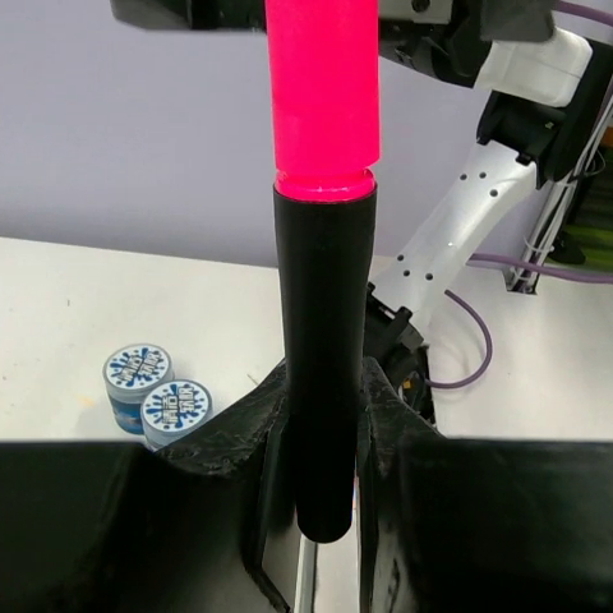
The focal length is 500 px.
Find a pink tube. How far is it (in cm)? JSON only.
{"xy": [322, 41], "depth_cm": 6.4}
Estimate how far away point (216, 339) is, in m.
0.632
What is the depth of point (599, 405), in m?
0.634
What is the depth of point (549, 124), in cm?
45.8
